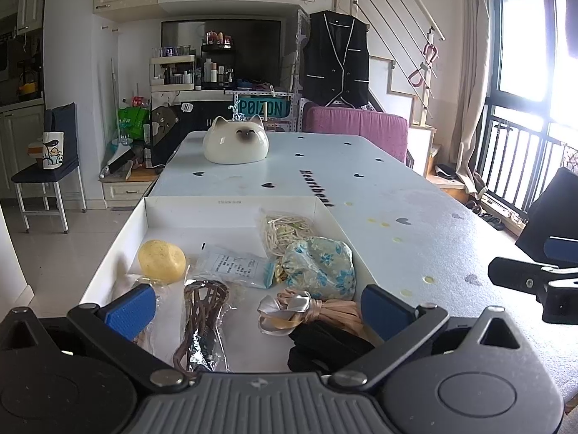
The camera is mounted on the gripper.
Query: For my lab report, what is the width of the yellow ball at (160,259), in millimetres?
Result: I'd put it at 56 mm.
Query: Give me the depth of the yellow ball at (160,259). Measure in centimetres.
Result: Its depth is about 33 cm.
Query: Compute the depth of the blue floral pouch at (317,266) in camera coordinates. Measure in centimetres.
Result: The blue floral pouch at (317,266) sits about 32 cm away.
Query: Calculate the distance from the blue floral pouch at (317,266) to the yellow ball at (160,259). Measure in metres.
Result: My estimate is 0.17 m.
